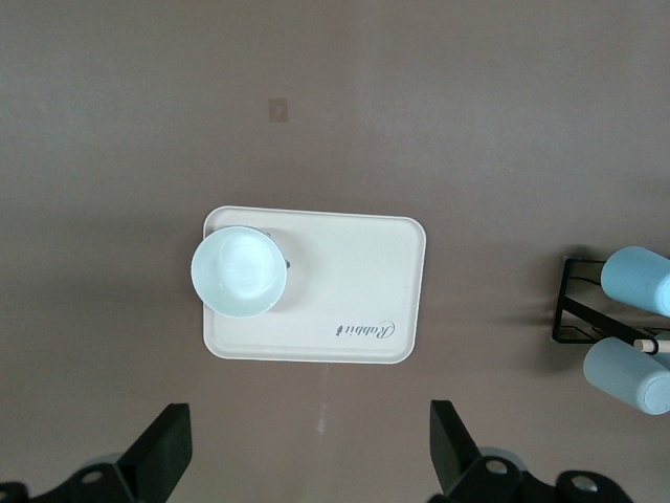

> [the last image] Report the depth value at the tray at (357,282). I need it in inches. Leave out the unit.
23.1
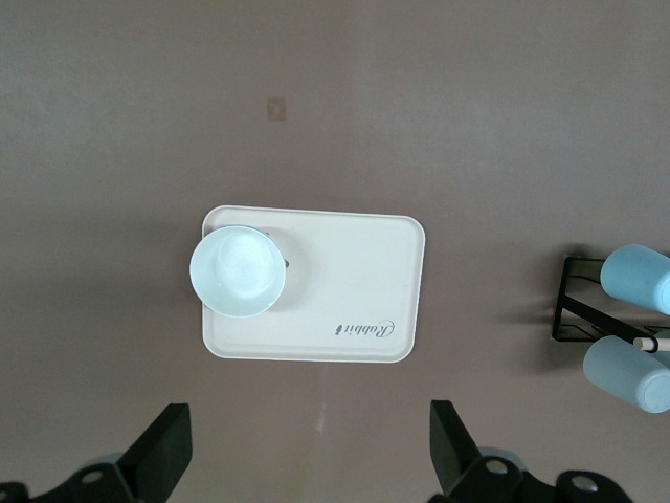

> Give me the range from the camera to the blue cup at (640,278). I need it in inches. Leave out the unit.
18.6
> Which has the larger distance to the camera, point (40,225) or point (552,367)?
point (552,367)
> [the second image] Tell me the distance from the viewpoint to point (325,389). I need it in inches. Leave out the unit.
24.4
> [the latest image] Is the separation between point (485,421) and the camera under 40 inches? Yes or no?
Yes.
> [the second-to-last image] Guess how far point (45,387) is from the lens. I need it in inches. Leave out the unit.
23.1
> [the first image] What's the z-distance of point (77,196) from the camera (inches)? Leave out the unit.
21.1
